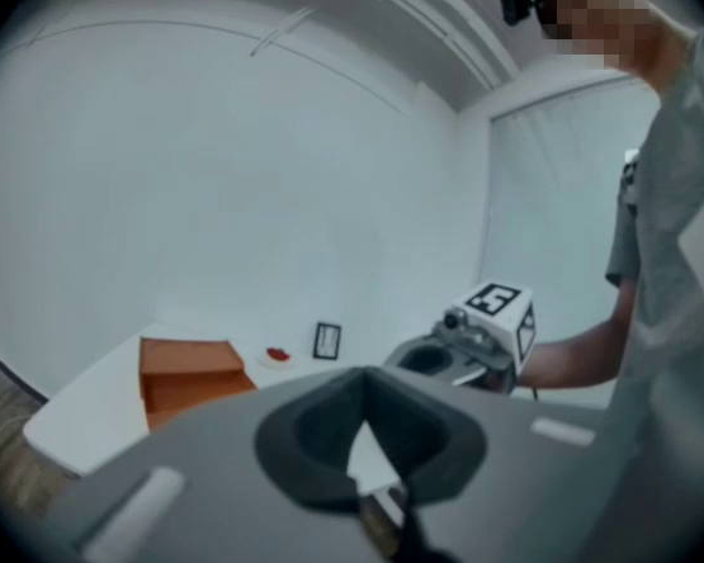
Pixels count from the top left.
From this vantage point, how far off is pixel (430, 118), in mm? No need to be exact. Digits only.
957

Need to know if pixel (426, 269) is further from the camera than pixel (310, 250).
yes

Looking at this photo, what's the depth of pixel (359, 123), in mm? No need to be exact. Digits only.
782

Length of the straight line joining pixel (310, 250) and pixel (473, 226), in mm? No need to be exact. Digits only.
830

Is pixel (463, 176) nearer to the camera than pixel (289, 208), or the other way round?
pixel (289, 208)

